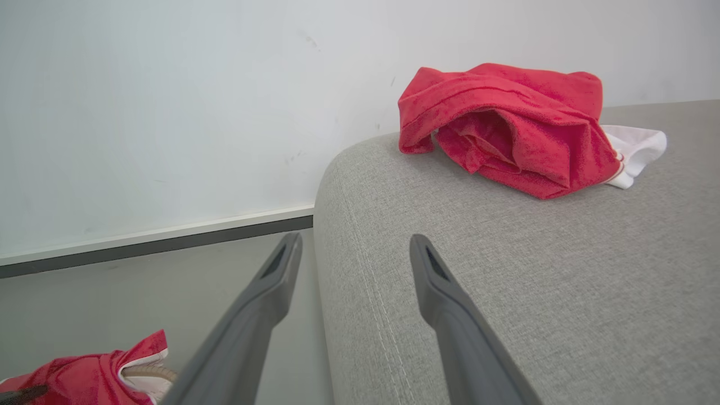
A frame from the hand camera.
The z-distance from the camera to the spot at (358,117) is 59.3 cm.
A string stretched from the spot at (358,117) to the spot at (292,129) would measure 14.4 cm.
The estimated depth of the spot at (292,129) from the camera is 58.1 cm.
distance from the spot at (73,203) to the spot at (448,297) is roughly 81.8 cm
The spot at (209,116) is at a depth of 52.9 cm.
